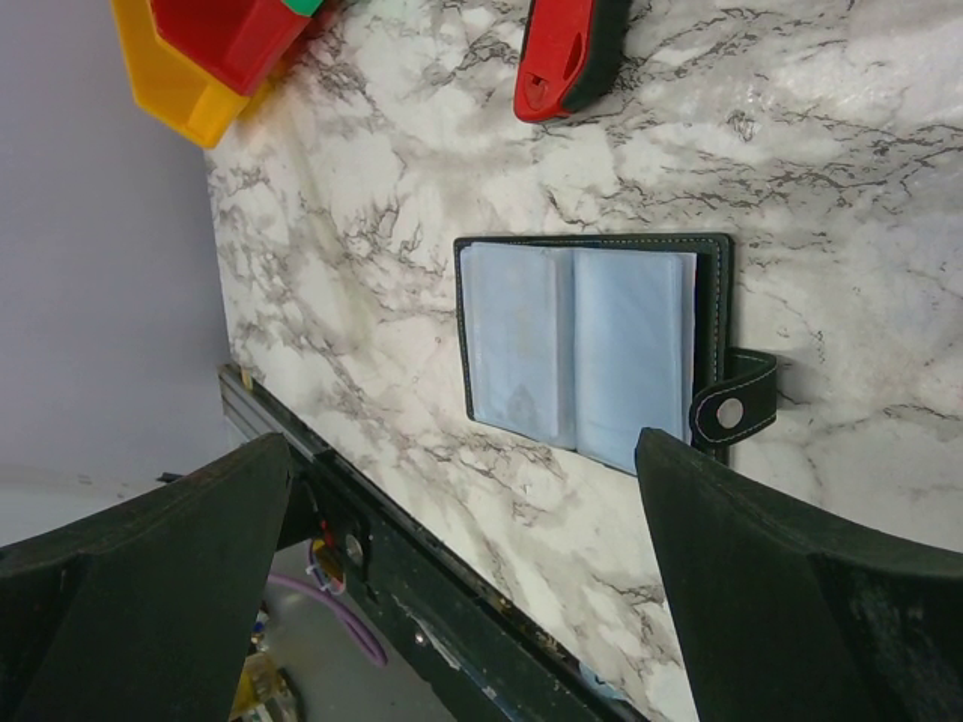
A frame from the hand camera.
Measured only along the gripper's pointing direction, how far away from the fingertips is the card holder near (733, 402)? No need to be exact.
3 centimetres
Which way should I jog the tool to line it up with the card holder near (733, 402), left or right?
Right
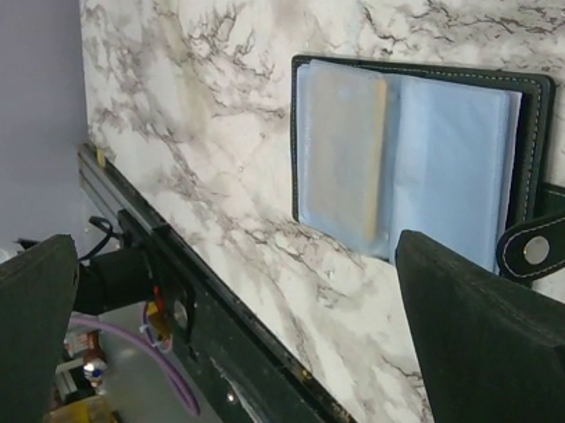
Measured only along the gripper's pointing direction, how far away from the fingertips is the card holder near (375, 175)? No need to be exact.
9 centimetres
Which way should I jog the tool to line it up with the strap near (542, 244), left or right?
Right
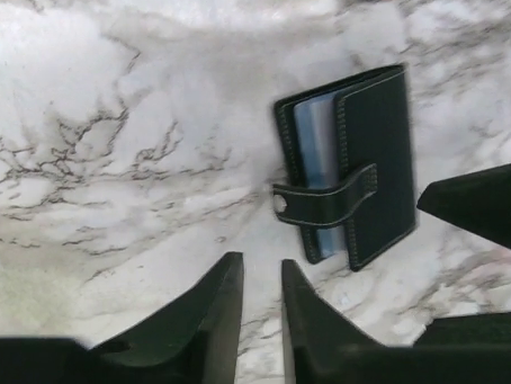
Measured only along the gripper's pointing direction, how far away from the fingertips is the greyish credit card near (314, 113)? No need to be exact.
10 centimetres
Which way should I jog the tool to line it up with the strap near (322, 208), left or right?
Right
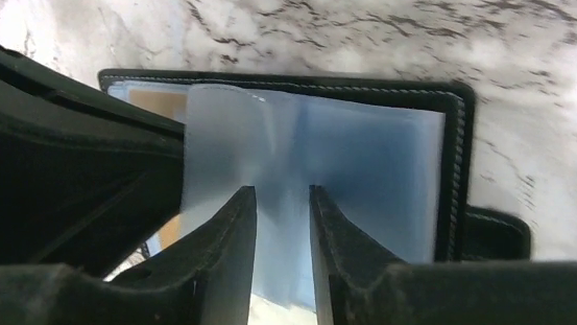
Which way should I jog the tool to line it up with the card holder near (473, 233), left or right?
Right
